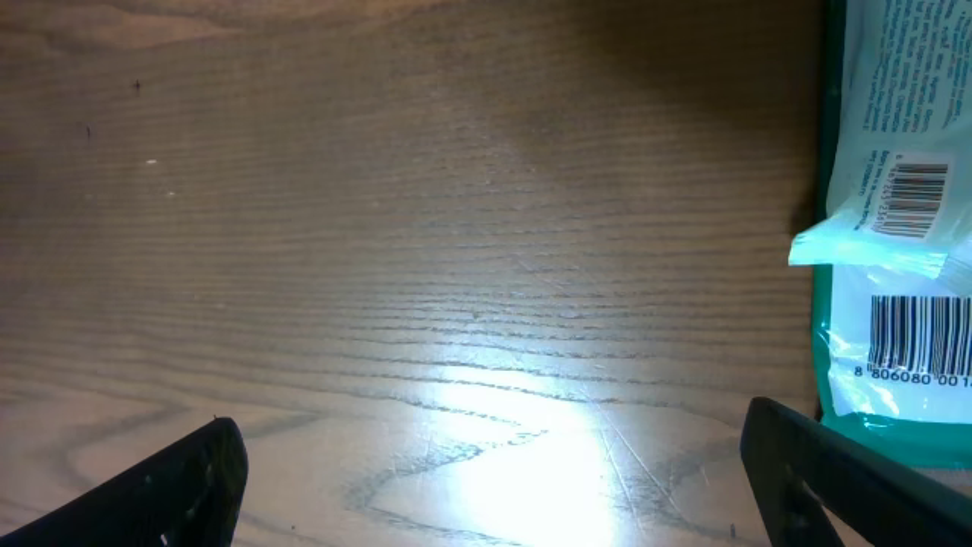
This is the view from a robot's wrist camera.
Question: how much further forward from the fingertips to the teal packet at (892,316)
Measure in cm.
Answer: 7.7 centimeters

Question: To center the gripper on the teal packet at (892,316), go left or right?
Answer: right

